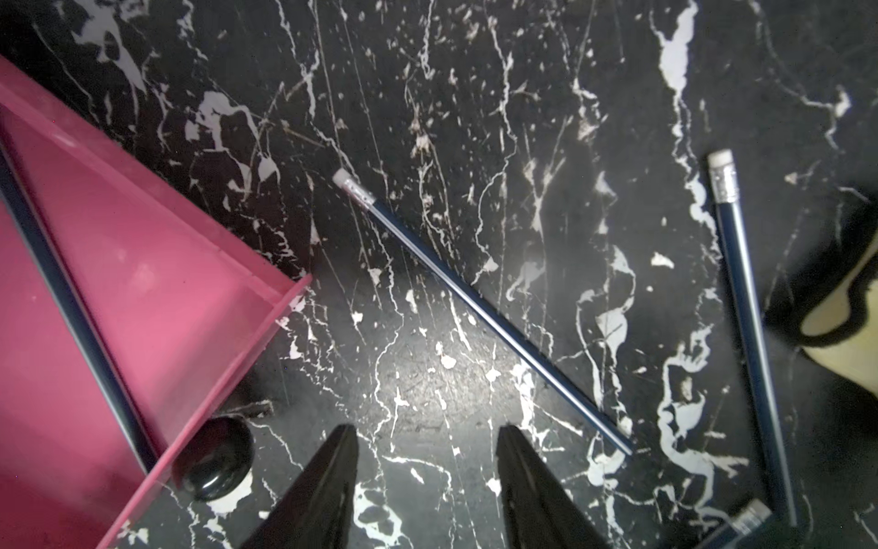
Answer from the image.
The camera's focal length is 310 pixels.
Query: In the eye-in-hand camera, how far vertically is the pulled-out pink plastic drawer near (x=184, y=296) from the gripper's approach line?
Result: Approximately 0.016 metres up.
